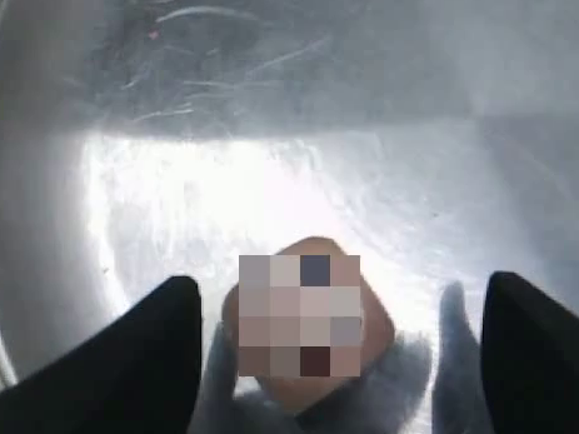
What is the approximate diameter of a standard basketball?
About 24 centimetres.

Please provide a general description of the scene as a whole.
A shiny, scratched metal surface reflects a bright patch of light. A small brownish object with roughly angular edges rests on it near the bottom centre, its middle hidden by a pixelated square. Dark, blurry gripper fingers are visible at the lower left and lower right.

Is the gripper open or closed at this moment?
The gripper is open, with its two dark fingers well apart.

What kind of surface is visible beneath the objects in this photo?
The surface is a shiny, silvery metal with several scratches.

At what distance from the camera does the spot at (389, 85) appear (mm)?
161 millimeters

